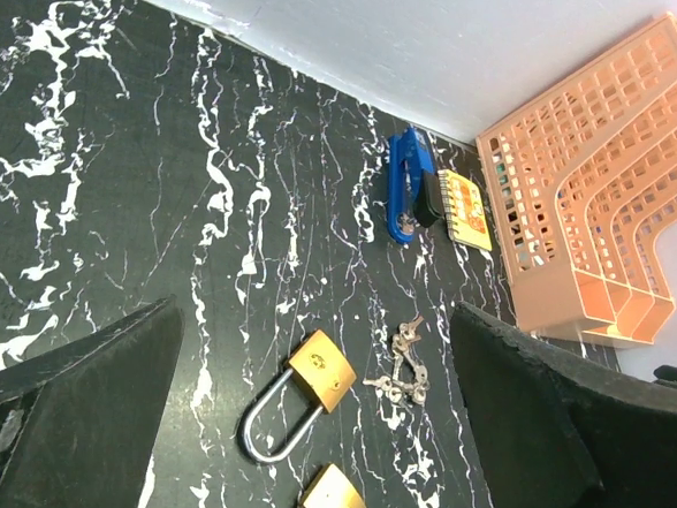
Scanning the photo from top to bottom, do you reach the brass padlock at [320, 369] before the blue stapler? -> no
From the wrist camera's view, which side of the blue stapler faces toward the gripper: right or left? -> left
